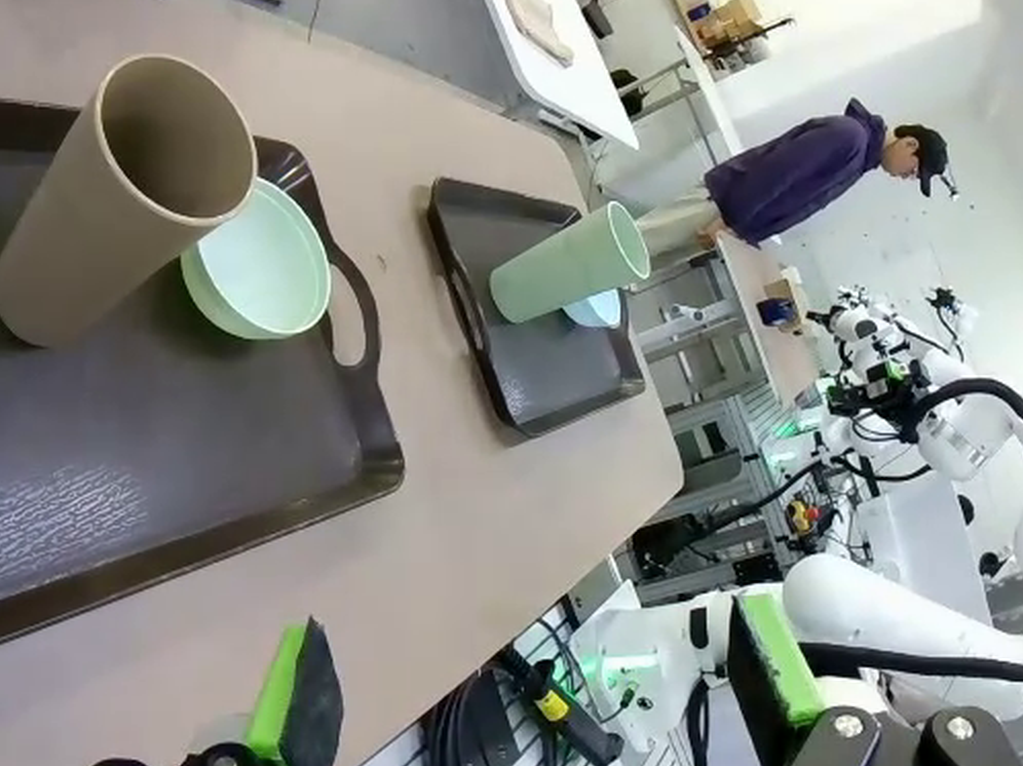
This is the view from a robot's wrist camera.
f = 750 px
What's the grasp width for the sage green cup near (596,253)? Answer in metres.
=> 0.072
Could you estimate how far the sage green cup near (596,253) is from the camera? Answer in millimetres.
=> 734
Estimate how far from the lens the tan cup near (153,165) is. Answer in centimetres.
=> 31.9
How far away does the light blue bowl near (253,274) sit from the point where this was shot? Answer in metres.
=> 0.468
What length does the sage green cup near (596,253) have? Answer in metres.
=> 0.173
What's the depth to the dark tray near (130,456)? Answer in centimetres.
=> 36.6
